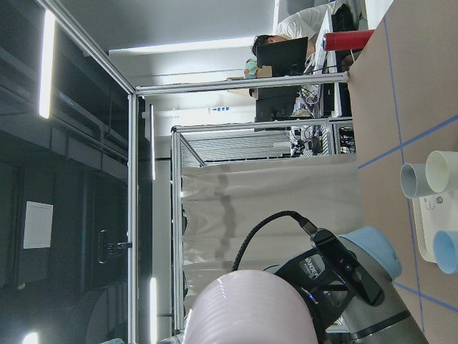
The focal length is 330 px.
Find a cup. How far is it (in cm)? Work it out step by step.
Location: (441, 163)
Endpoints: (441, 151), (441, 191)
Span in the image = 191 - 151 = 40 px
Physical span: about 7.3 cm
Depth = focal length * physical span / span in the image = 330 * 7.3 / 40 = 60.2 cm
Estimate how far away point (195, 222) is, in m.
1.921
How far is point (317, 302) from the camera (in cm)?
36.4
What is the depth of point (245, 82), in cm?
138.4
